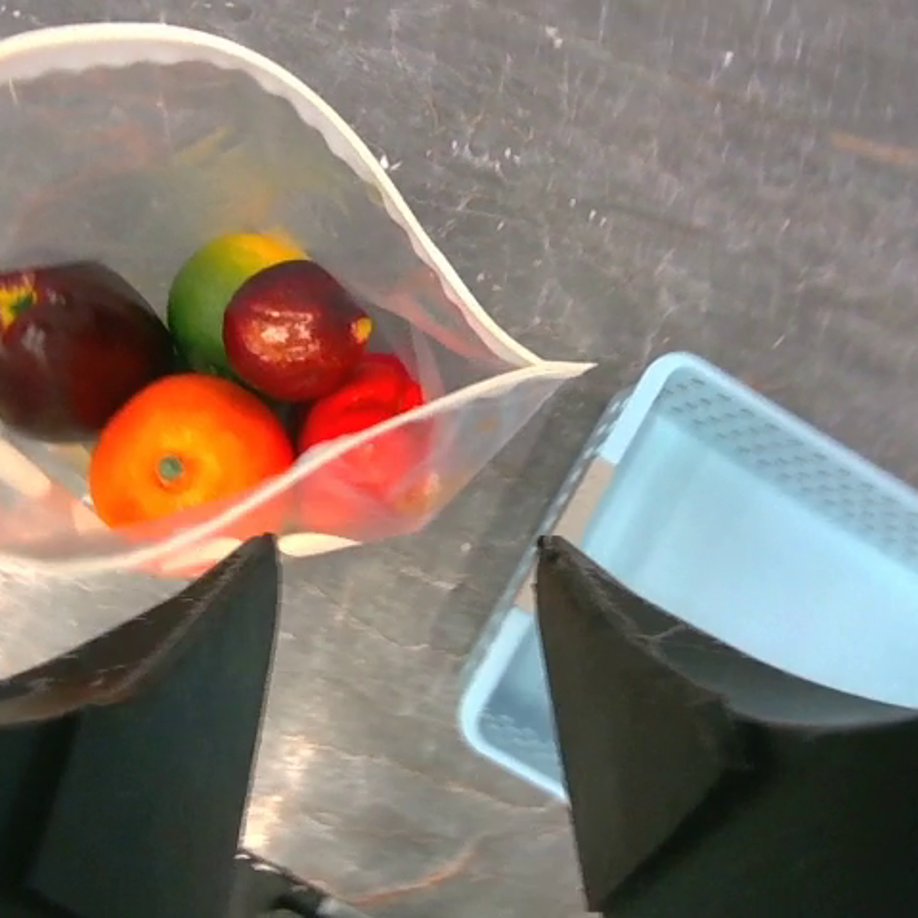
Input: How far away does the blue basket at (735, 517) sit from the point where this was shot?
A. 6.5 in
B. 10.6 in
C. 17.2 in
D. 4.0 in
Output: C. 17.2 in
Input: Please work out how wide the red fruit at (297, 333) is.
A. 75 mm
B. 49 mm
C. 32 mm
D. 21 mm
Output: B. 49 mm
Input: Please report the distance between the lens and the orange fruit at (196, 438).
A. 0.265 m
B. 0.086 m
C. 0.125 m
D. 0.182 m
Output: A. 0.265 m
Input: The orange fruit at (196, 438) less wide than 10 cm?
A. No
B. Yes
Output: B. Yes
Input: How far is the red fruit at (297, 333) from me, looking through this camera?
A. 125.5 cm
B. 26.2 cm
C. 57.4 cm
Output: B. 26.2 cm
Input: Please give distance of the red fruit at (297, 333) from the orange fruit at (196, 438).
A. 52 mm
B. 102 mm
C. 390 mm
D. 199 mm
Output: A. 52 mm
